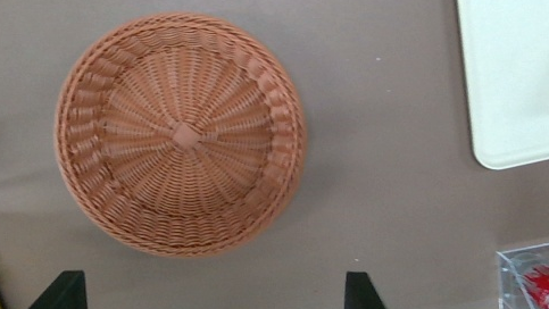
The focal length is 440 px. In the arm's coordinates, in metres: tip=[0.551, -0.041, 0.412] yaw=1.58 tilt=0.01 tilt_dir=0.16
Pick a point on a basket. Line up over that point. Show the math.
Basket: pixel (182, 136)
Where the gripper would land: (239, 123)
Offset right in the picture ≈ -0.073 m
Offset up in the picture ≈ -0.015 m
Picture right, in the arm's axes = (cos(yaw), sin(yaw)) = (cos(1.58), sin(1.58)) = (-0.009, 1.000)
Picture up, in the arm's axes = (-sin(yaw), cos(yaw)) = (-1.000, -0.009)
Move = offset right × picture right + offset up × picture up = -0.073 × (-0.009, 1.000) + (-0.015) × (-1.000, -0.009) = (0.016, -0.073) m
Goal = tip + move = (0.551, -0.041) + (0.016, -0.073) = (0.567, -0.114) m
Distance to move = √(0.016² + (-0.073)²) = 0.075 m
Already lined up (within 0.02 m)? 0.075 ≥ 0.02, so no
